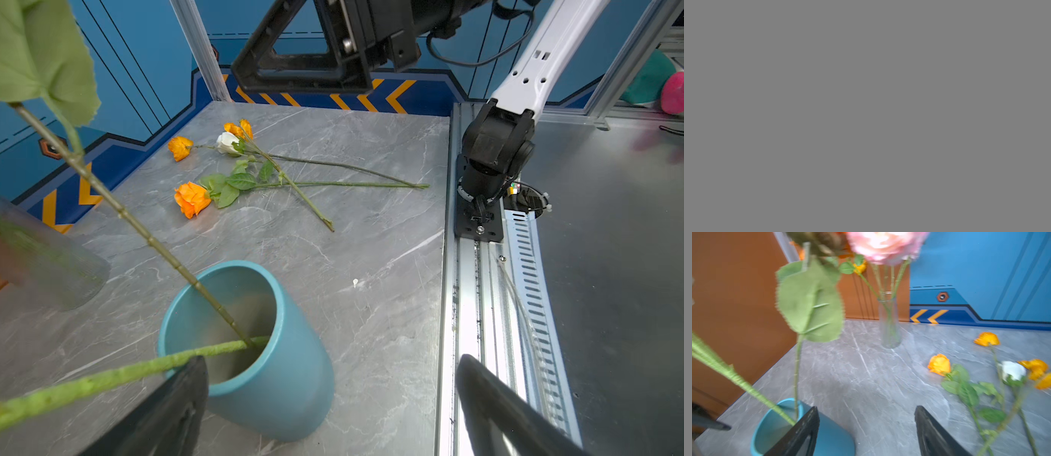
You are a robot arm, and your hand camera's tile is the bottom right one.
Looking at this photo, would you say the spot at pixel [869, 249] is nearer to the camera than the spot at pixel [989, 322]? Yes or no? yes
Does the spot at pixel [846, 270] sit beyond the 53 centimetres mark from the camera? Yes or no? no
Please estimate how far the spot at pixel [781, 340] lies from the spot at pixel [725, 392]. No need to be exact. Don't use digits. thirty centimetres
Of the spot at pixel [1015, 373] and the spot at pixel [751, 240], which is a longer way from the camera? the spot at pixel [751, 240]
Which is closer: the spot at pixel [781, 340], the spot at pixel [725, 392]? the spot at pixel [725, 392]
